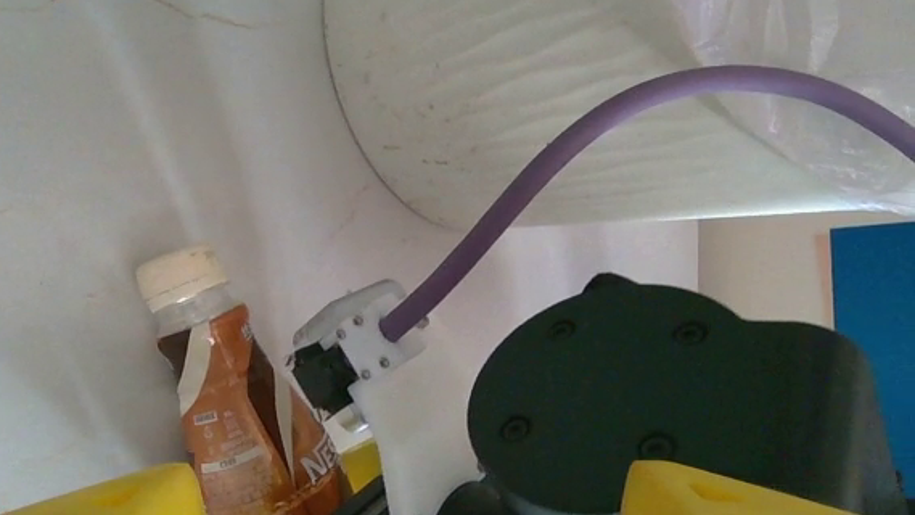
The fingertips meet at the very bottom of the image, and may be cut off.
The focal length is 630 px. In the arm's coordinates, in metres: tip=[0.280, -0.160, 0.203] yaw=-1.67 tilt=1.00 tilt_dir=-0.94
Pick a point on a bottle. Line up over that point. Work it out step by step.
Bottle: at (217, 422)
Going straight down, the gripper lands at: (1, 418)
Gap right in the image ≈ 0.057 m
Gap up in the image ≈ -0.002 m
Image right, in the arm's axes = (cos(yaw), sin(yaw)) = (cos(-1.67), sin(-1.67)) = (-0.099, -0.995)
Image up, in the arm's axes = (-sin(yaw), cos(yaw)) = (0.995, -0.099)
Move = gap right · image right + gap up · image up = 0.057 · (-0.099, -0.995) + (-0.002) · (0.995, -0.099) = (-0.008, -0.057) m
Target = tip + move = (0.280, -0.160) + (-0.008, -0.057) = (0.272, -0.217) m
Length of the move = √((-0.008)² + (-0.057)²) = 0.058 m
Already lined up (within 0.02 m)? 0.058 ≥ 0.02, so no
